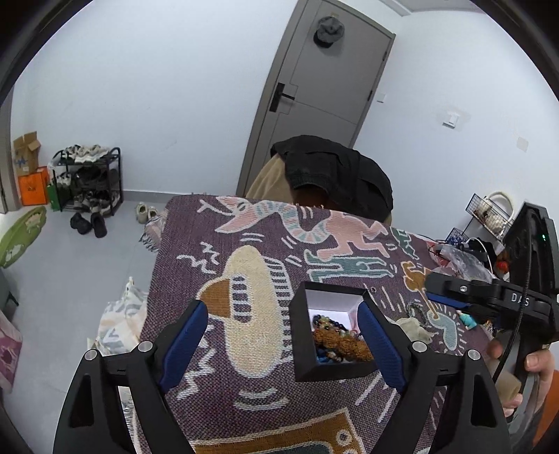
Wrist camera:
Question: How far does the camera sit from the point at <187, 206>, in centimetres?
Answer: 39.5 cm

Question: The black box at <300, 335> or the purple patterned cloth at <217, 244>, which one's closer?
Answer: The black box

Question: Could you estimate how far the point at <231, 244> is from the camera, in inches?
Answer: 14.7 in

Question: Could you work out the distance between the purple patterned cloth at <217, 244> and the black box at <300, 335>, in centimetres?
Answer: 20.9 cm

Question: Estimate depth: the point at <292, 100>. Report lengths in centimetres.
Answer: 135.0 cm

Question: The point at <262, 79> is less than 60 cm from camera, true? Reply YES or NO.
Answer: NO

